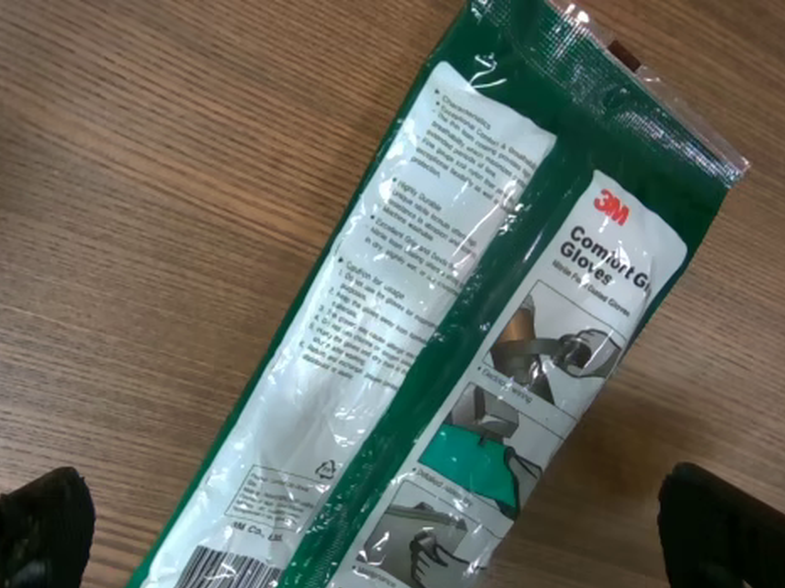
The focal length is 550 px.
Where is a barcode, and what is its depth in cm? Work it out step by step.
Pixel: (228, 580)
Opposite edges: (182, 576), (278, 576)
Size in the image = 278 - 182 = 96 px
Real size ≈ 3.6 cm
Depth = focal length × real size / size in the image = 550 × 3.6 / 96 = 20.6 cm
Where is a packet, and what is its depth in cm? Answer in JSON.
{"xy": [550, 179], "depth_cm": 20.1}
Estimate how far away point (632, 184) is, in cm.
20.9
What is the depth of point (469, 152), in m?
0.194
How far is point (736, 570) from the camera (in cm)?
7.1
